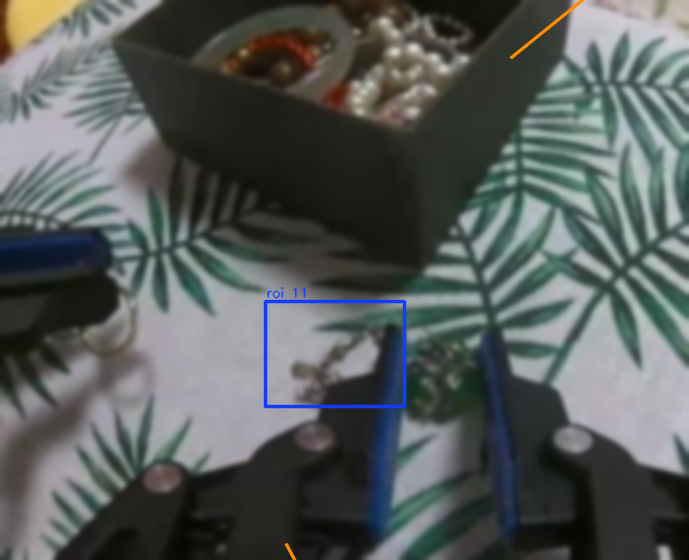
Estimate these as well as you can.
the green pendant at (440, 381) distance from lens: 129 mm
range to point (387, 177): 114 mm
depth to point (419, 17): 205 mm
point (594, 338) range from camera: 125 mm
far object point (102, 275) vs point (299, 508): point (102, 275)
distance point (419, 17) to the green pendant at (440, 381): 166 mm
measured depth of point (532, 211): 150 mm
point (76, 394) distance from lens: 147 mm
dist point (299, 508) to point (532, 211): 119 mm
